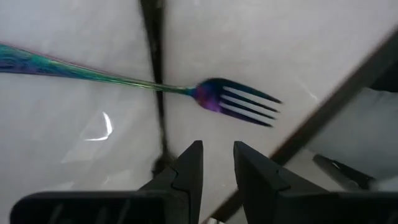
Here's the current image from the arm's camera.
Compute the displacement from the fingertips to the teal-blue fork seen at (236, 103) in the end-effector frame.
The move is 16 millimetres right, 13 millimetres up and 43 millimetres forward.
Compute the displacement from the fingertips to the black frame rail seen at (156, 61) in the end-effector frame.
The move is 38 millimetres left, 43 millimetres up and 32 millimetres forward.
